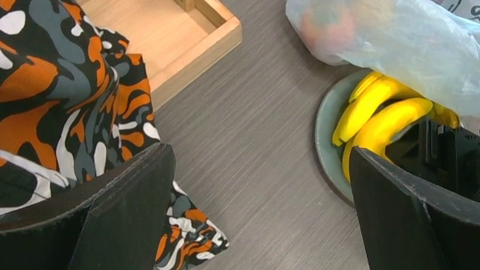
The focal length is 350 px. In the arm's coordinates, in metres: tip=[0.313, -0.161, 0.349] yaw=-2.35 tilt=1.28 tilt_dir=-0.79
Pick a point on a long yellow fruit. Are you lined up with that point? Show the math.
Long yellow fruit: pixel (376, 135)
Spot straight below the gripper: (256, 222)
Offset right in the picture ≈ 0.143 m
Offset up in the picture ≈ 0.094 m
Picture right, in the arm's axes = (cos(yaw), sin(yaw)) = (cos(-2.35), sin(-2.35)) = (-0.703, -0.711)
Picture up, in the arm's axes = (-sin(yaw), cos(yaw)) = (0.711, -0.703)
Move = offset right × picture right + offset up × picture up = 0.143 × (-0.703, -0.711) + 0.094 × (0.711, -0.703) = (-0.034, -0.168) m
Goal = tip + move = (0.313, -0.161) + (-0.034, -0.168) = (0.279, -0.329) m
Length of the move = √((-0.034)² + (-0.168)²) = 0.171 m
Lined up (within 0.02 m)? 0.171 ≥ 0.02, so no
